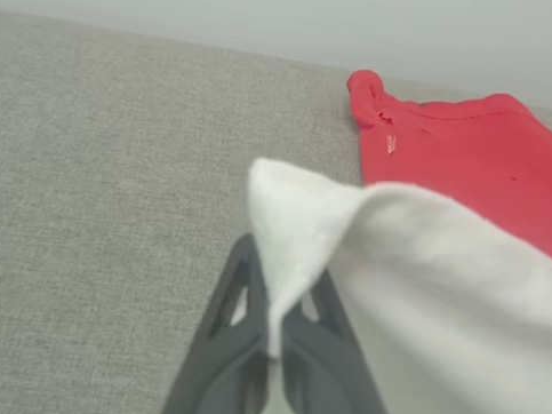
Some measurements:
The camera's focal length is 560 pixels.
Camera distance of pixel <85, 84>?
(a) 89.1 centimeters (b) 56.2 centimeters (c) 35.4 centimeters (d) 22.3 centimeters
(c)
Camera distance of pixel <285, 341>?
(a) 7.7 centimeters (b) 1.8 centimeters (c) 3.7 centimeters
(a)
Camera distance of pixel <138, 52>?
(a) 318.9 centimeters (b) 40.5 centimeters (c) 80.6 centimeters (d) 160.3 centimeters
(b)
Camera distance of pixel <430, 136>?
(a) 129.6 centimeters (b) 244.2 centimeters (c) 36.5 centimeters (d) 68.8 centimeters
(c)
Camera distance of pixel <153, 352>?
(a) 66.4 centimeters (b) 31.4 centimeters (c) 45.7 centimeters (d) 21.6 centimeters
(d)
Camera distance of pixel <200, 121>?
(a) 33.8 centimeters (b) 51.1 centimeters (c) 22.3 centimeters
(a)
